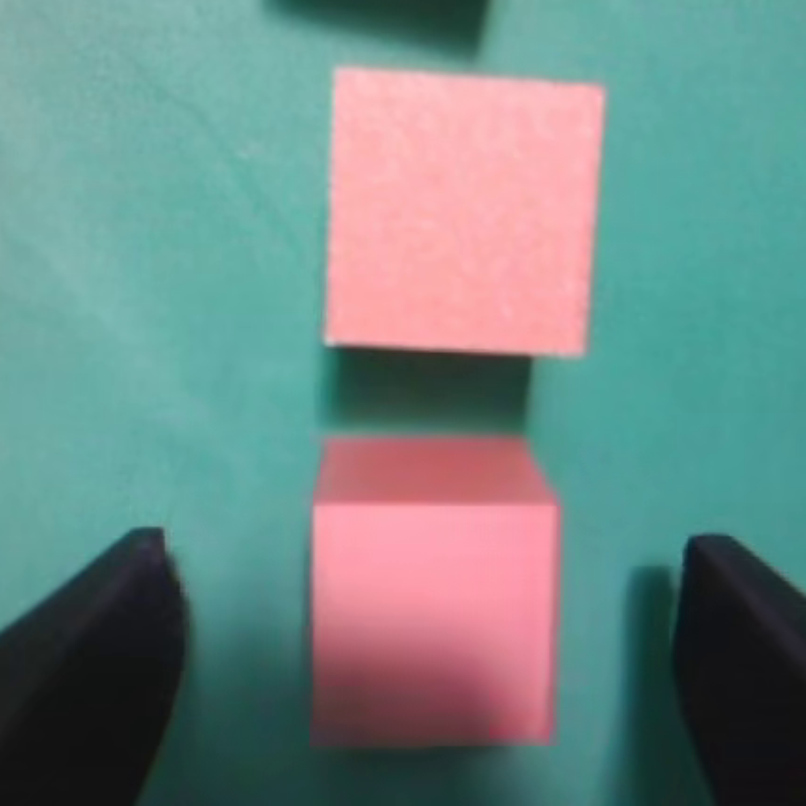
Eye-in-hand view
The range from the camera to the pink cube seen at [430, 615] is 10.8 cm.
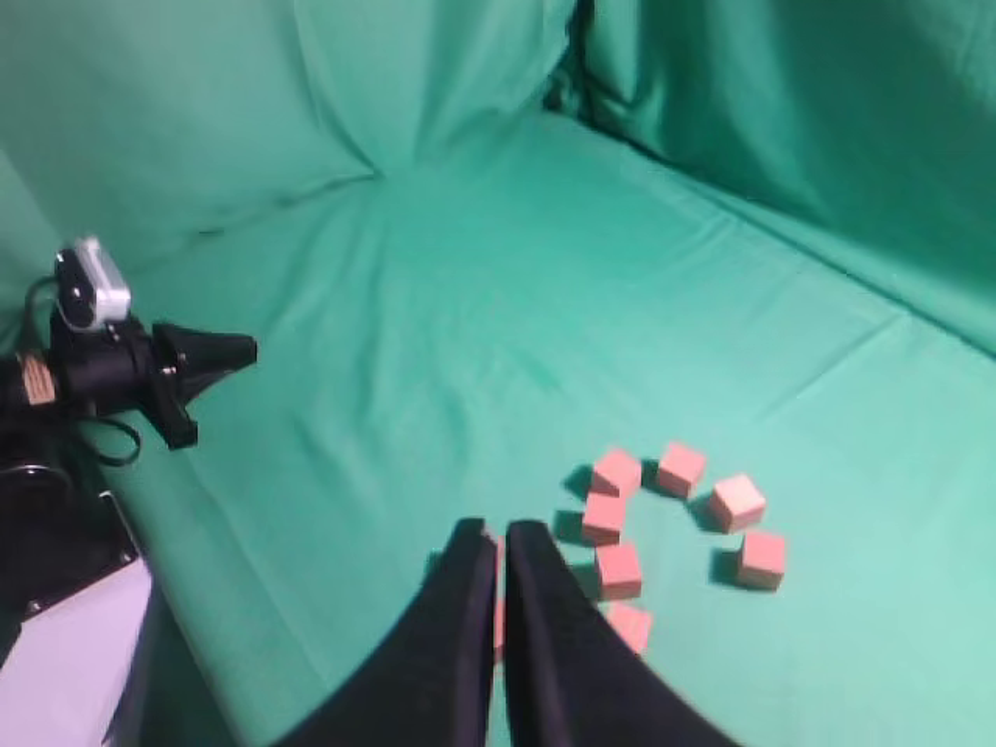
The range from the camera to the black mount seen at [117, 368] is 53.2 cm.
